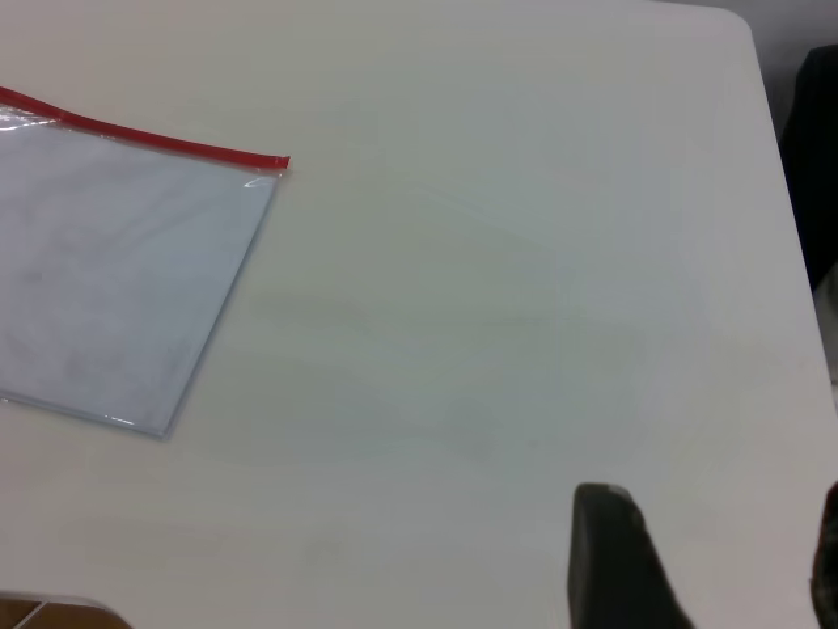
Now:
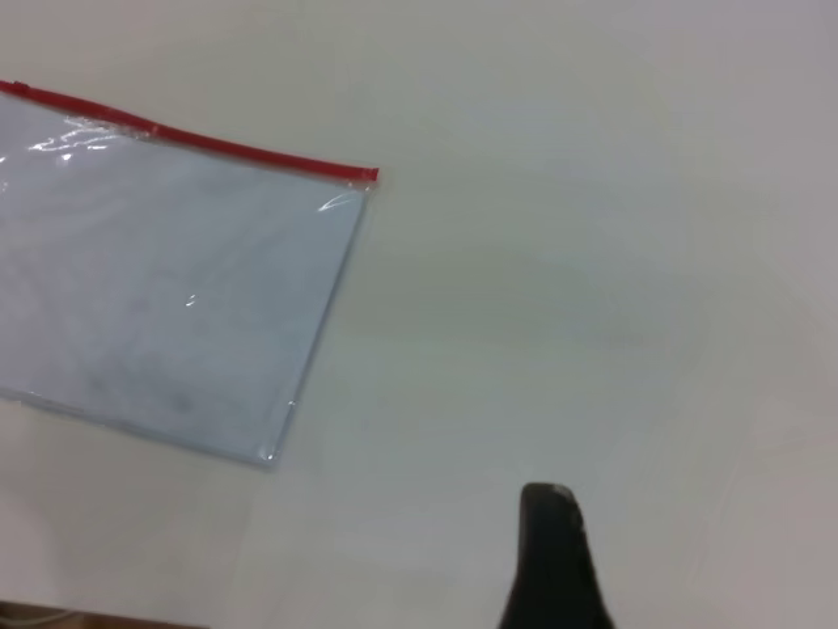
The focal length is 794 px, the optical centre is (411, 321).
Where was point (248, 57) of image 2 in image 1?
[163, 56]
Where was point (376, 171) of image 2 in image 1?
[287, 159]
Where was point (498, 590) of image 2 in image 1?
[400, 556]
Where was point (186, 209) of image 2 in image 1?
[89, 189]
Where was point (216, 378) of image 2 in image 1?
[110, 349]
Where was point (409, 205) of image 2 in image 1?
[319, 193]
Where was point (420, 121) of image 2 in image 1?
[333, 120]
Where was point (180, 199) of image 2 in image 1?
[83, 180]
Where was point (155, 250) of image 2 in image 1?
[53, 226]
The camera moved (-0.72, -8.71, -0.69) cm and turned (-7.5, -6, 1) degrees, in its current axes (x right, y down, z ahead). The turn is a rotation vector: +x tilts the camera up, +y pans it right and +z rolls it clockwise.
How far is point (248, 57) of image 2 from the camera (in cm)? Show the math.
Same point in image 1: (163, 56)
Lens distortion: small
Without the rotation = (163, 56) rotated by (7.5, 6, -1) degrees = (236, -52)
Parallax in y = -52 - 57 = -109 px
Pixels from centre = -52 - 321 = -373 px
Depth = (focal length × move down - pixels from centre × move ahead) / parallax = (794 × (-8.71) - (-373) × (-0.69)) / (-109) = (-6915.74 - 257.37) / (-109) = -7173.11 / (-109) = 65.8 cm
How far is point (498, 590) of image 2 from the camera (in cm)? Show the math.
Same point in image 1: (400, 556)
Lens distortion: small
Without the rotation = (400, 556) rotated by (7.5, 6, -1) degrees = (486, 447)
Parallax in y = 447 - 590 = -143 px
Pixels from centre = 447 - 321 = 126 px
Depth = (focal length × move down - pixels from centre × move ahead) / parallax = (794 × (-8.71) - 126 × (-0.69)) / (-143) = (-6915.74 - (-86.94)) / (-143) = -6828.8 / (-143) = 47.8 cm
